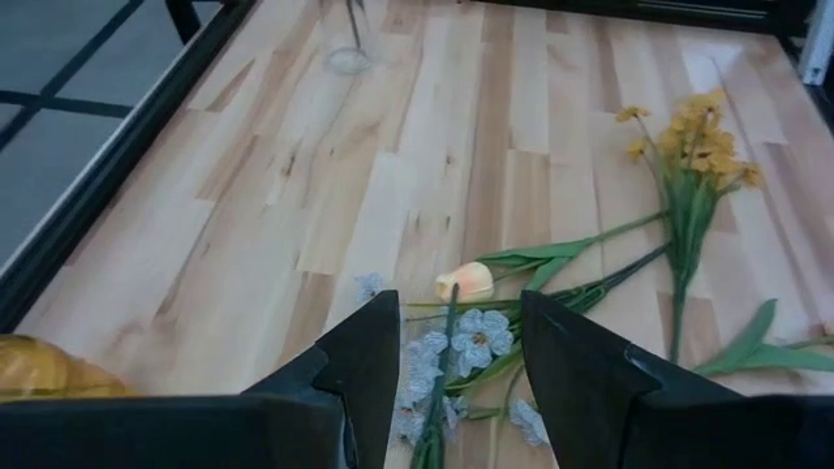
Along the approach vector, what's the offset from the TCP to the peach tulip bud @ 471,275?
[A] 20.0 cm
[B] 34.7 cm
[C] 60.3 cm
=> A
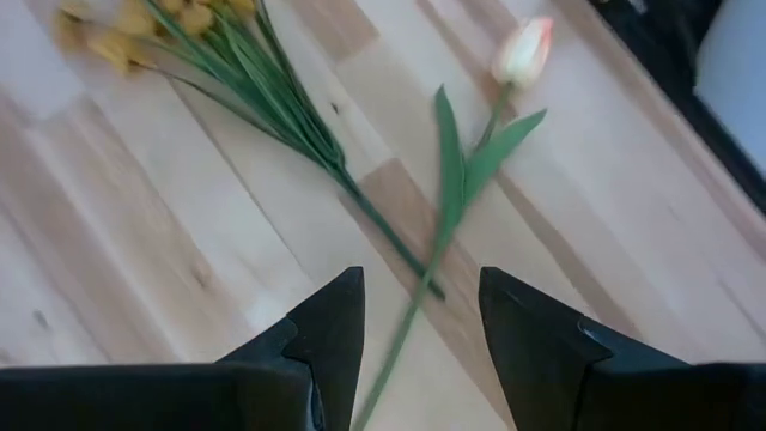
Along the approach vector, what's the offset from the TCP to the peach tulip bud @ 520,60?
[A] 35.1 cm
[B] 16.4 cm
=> B
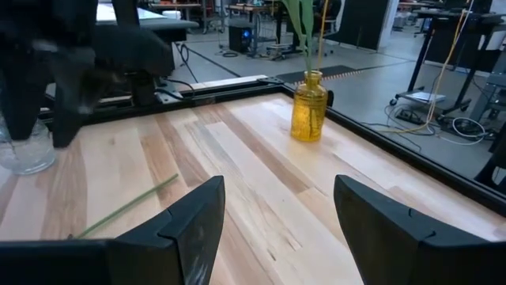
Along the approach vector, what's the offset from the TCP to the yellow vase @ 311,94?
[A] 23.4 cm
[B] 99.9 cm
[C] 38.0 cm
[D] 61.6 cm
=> C
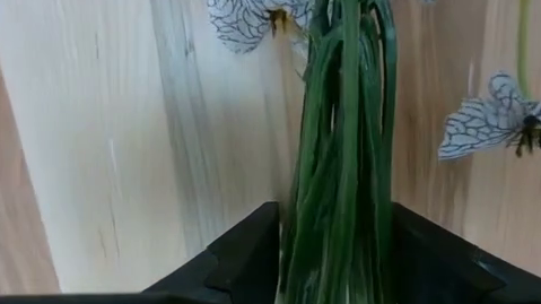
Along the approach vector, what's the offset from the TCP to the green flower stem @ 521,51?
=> 0.6 cm
